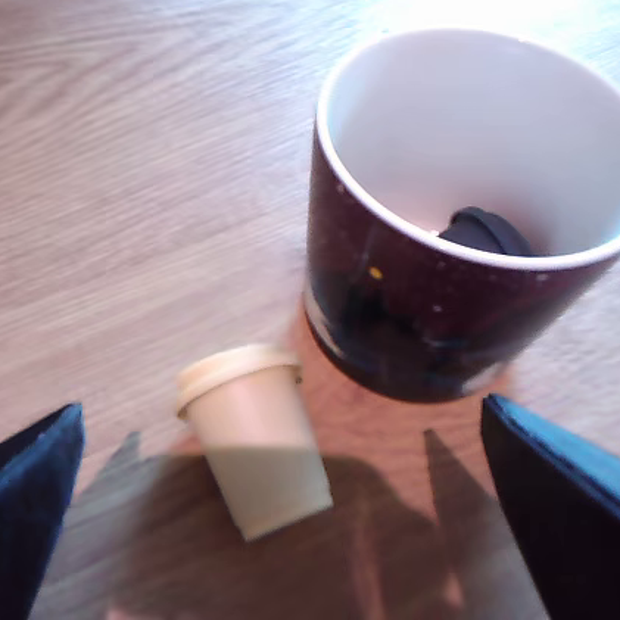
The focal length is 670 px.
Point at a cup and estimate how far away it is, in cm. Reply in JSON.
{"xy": [442, 120], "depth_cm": 19.7}
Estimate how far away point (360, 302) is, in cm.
17.1
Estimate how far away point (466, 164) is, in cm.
20.3
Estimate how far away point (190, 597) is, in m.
0.166
